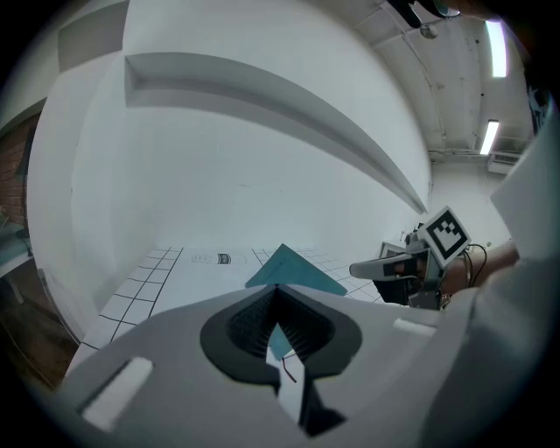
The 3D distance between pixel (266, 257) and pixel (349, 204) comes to 26.9 inches.
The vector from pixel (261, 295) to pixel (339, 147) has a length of 35.4 inches.
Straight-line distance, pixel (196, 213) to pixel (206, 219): 1.8 inches.
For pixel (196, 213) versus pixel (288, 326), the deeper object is pixel (196, 213).
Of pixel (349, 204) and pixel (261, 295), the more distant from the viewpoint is pixel (349, 204).
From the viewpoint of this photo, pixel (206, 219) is 19.3 inches away.
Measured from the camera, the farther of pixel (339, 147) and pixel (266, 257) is pixel (339, 147).
